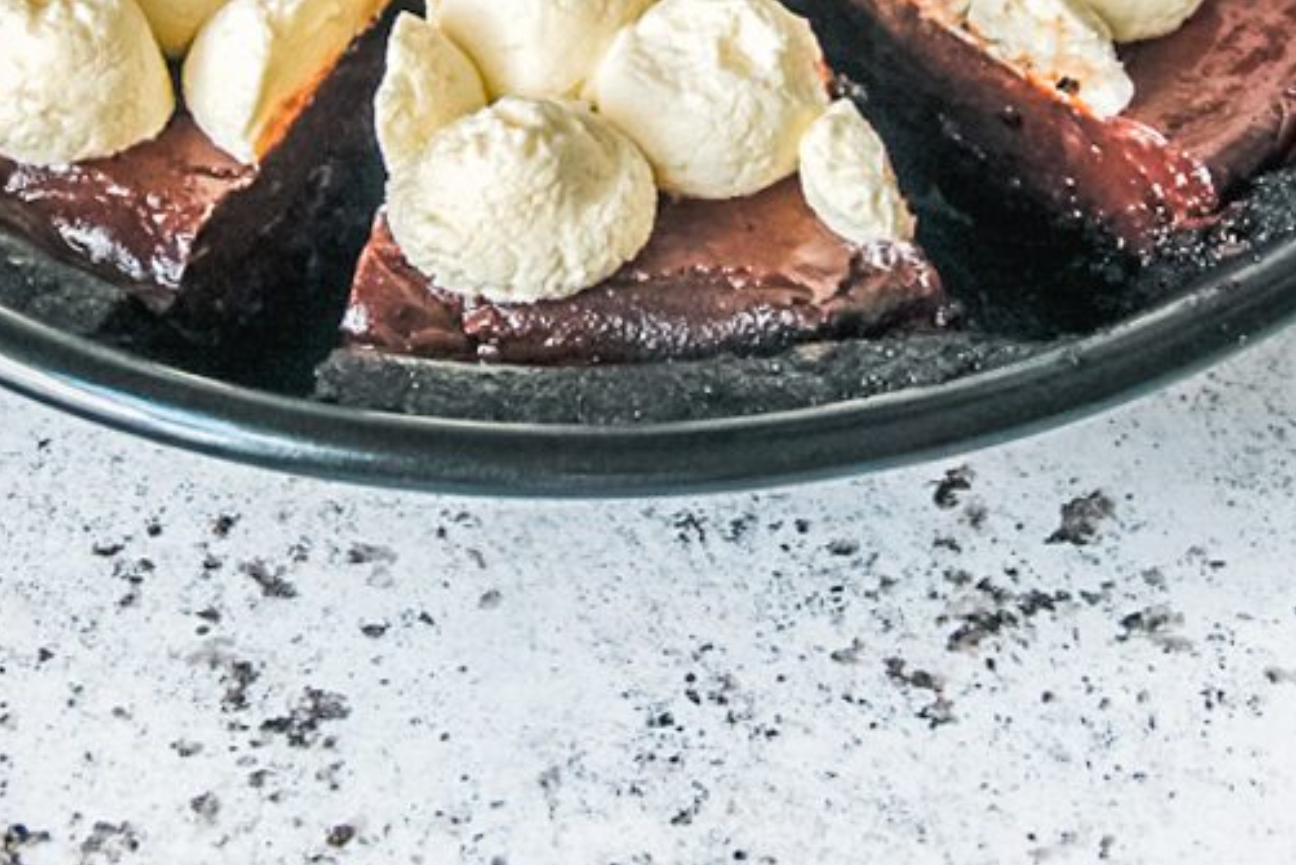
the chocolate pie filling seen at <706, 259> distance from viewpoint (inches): 21.6
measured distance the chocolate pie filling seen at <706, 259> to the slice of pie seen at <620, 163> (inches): 0.6
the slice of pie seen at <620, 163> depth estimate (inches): 21.5
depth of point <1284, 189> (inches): 21.8
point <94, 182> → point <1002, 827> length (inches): 4.9
